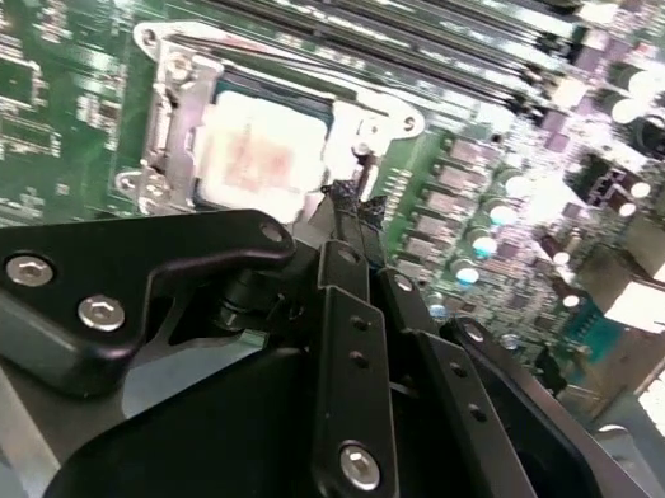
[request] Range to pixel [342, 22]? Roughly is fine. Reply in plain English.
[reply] Pixel [342, 22] appears at a camera distance of 16 cm.
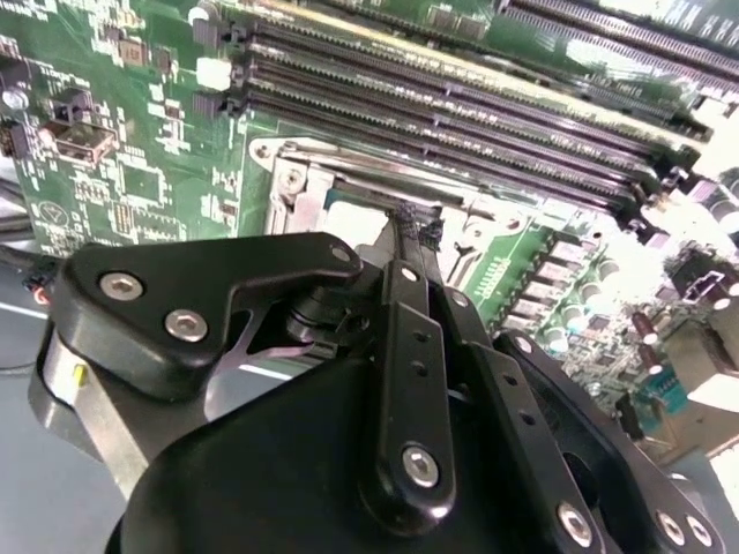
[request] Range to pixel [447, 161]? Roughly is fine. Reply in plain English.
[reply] Pixel [447, 161] appears at a camera distance of 15 cm.
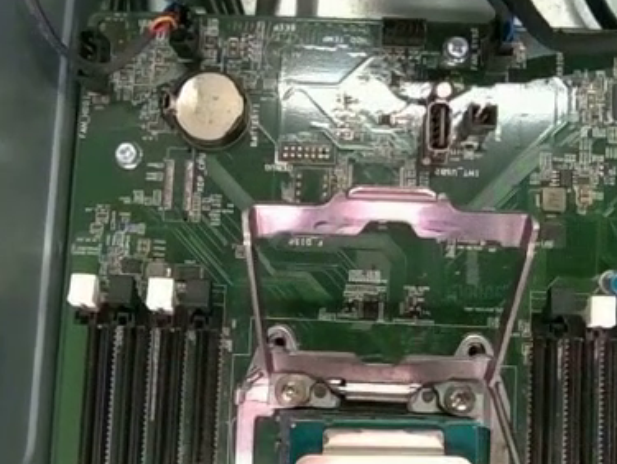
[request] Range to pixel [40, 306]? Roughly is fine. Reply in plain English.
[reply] Pixel [40, 306] appears at a camera distance of 18 cm.
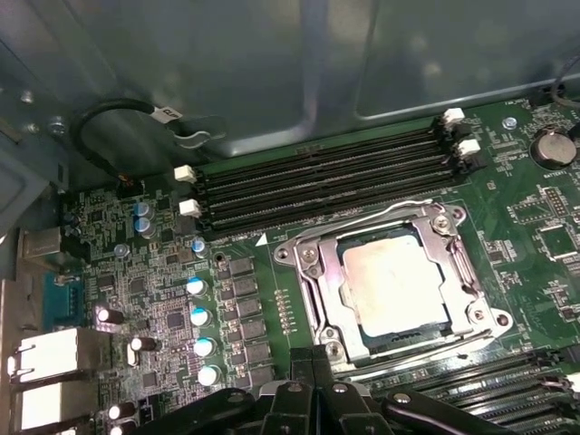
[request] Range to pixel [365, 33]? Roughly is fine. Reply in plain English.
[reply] Pixel [365, 33] appears at a camera distance of 15 cm.
